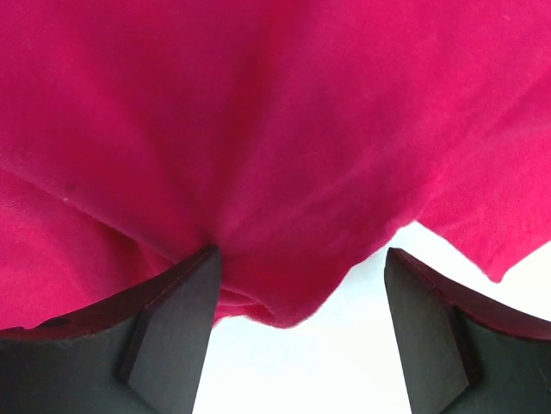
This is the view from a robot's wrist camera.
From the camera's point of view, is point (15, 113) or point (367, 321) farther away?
point (367, 321)
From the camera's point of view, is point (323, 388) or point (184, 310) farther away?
point (323, 388)
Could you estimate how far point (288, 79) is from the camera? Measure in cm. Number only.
10.9
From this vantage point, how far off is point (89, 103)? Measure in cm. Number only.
11.1
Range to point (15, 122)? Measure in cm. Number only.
10.7
